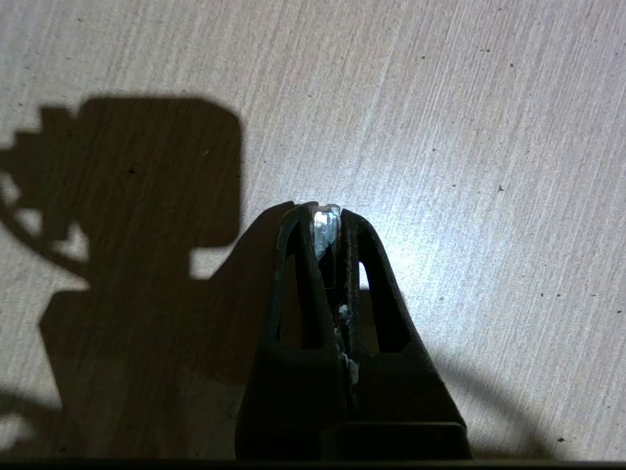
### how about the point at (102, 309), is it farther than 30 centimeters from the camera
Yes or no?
no

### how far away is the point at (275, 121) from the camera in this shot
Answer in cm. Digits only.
13.8

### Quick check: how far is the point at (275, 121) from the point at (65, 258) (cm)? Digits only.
8.3

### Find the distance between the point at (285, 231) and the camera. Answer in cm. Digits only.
11.9

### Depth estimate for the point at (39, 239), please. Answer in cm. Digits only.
13.3

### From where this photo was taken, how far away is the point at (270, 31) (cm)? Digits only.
13.7

